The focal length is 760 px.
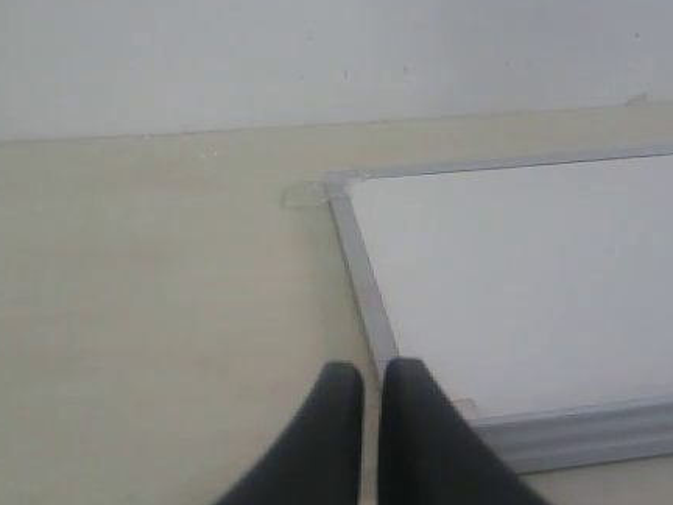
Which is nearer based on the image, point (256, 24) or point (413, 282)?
point (413, 282)

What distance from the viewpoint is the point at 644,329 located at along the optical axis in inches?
16.80

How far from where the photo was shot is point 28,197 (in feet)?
1.924

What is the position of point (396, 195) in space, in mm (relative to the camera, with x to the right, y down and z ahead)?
(45, -42, 567)

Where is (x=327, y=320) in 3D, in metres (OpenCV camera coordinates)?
(-0.005, 0.040, 0.448)

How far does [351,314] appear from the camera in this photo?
453mm

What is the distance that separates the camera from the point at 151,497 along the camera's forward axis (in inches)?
13.57

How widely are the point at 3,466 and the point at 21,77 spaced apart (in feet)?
1.218

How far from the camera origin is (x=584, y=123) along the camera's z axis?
679mm

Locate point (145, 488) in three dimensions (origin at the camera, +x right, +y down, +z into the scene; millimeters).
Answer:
(-85, 105, 349)

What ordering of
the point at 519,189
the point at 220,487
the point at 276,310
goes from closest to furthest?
the point at 220,487
the point at 276,310
the point at 519,189

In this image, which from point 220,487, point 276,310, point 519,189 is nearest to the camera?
point 220,487

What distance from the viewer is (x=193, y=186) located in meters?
0.595

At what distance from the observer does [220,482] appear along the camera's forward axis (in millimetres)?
349

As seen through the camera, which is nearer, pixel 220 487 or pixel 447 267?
pixel 220 487

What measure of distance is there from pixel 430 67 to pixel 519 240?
22.7cm

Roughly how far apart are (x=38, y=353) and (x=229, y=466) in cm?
14.4

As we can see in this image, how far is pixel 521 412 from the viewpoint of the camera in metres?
0.377

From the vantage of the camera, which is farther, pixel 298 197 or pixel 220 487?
pixel 298 197

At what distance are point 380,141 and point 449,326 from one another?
26.5 centimetres

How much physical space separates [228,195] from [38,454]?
0.259 meters

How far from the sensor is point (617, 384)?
39.1 cm

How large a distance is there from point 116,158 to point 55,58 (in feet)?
0.293
